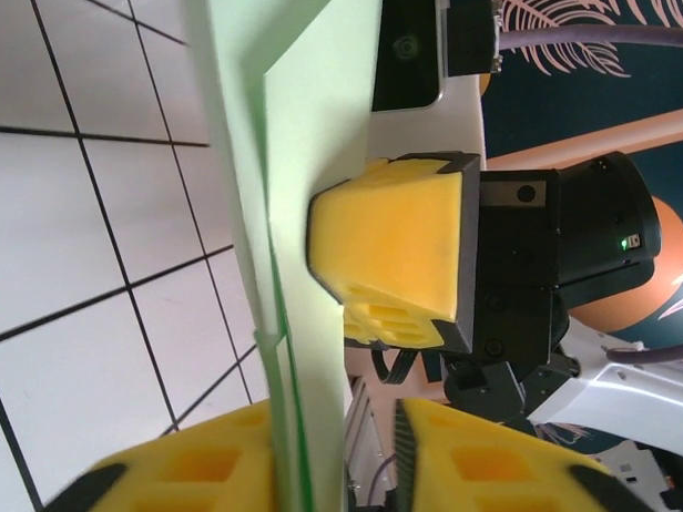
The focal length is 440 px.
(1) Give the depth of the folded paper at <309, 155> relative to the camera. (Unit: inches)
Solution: It's 3.2 inches away.
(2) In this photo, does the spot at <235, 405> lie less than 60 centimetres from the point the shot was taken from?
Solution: Yes.
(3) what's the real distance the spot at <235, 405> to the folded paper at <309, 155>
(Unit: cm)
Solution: approx 34.4 centimetres
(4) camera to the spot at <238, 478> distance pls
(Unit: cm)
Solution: It's 6.1 centimetres away.
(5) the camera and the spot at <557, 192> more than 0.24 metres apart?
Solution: No.
